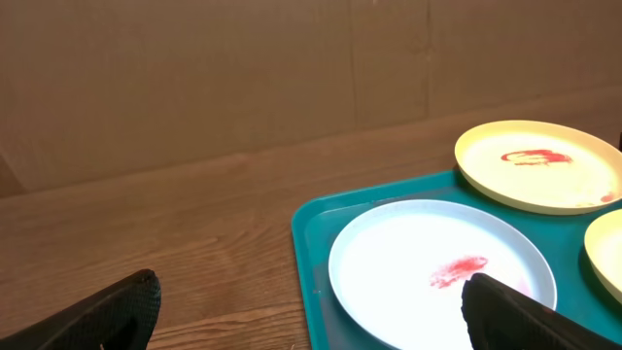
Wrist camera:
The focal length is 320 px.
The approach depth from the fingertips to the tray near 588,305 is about 4.2 inches.
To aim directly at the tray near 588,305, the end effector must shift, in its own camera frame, down.
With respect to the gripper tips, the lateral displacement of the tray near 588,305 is 8.7 inches to the right.
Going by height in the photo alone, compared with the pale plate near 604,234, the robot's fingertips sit lower.
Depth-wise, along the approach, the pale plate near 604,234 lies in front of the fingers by 6.5 inches.
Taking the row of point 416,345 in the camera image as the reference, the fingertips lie above it.
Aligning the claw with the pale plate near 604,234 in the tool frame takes 10.7 inches to the right and 4.1 inches down.
